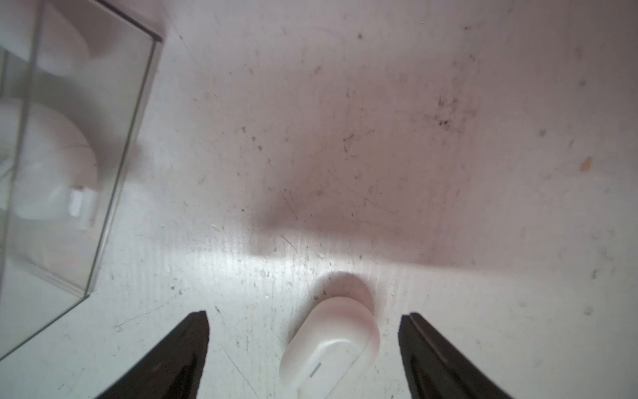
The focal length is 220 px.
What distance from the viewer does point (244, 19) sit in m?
0.10

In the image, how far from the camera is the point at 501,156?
0.351ft

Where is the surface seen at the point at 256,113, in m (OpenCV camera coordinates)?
(-0.025, -0.038, 0.108)

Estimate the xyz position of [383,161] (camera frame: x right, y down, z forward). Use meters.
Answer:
(0.037, -0.017, 0.110)

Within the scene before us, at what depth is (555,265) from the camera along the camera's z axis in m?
0.12

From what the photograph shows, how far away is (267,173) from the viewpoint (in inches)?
4.51

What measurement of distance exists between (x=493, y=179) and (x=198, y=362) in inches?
5.99

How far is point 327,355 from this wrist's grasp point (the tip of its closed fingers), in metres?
0.03

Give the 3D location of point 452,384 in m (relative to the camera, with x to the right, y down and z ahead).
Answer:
(0.041, 0.049, 0.063)

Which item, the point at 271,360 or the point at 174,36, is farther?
the point at 271,360

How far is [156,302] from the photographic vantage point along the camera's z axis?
13.8 cm

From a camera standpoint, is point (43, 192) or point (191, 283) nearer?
point (43, 192)

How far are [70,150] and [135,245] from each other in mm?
54

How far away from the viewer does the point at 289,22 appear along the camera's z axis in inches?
3.85

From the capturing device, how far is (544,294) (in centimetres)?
12.2

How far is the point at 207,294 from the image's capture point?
13.5 centimetres

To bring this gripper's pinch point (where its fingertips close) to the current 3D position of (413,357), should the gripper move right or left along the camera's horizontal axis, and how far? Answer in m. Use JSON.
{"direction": "right", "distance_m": 0.040}

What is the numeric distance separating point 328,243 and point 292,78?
79 mm

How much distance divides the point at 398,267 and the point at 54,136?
0.17 meters

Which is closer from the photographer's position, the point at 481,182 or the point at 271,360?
the point at 481,182

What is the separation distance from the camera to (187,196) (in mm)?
121

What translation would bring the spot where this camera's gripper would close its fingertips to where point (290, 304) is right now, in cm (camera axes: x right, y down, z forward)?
(-1.1, 0.8, 3.8)

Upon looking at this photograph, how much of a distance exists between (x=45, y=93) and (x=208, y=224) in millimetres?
99

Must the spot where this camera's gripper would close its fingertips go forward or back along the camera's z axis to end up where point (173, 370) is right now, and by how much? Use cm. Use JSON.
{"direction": "back", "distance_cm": 2.4}
